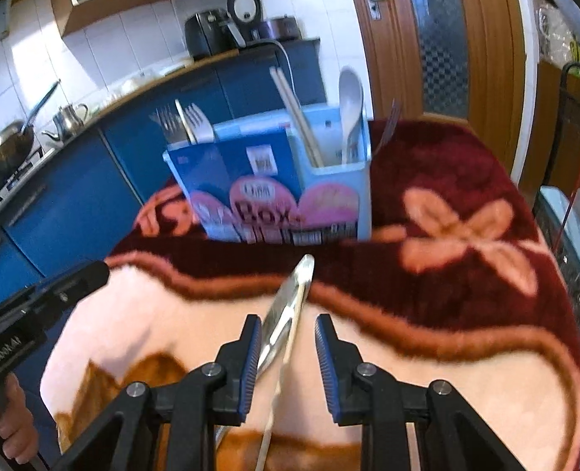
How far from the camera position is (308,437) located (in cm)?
11.9

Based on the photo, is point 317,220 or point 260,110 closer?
point 317,220

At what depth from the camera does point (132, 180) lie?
63.9 cm

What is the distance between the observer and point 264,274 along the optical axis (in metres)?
0.224

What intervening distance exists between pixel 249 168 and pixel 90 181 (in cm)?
61.6

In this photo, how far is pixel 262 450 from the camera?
11.6 cm

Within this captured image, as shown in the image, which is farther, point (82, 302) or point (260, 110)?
point (260, 110)

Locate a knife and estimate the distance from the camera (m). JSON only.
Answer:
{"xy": [286, 305], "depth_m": 0.193}

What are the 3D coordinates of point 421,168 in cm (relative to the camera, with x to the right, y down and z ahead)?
(16.9, -9.0, 29.2)

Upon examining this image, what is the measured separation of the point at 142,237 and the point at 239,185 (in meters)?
0.211

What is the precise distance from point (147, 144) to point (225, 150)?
0.630 metres

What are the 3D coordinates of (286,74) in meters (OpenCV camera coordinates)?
(-0.016, -0.782, 1.055)

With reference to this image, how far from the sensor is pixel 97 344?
20.5 centimetres

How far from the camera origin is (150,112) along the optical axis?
2.034 feet

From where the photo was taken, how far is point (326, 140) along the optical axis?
0.230 m

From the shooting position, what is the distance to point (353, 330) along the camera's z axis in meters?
0.168

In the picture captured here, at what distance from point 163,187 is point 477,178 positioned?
0.499m

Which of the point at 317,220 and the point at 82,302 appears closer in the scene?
the point at 317,220
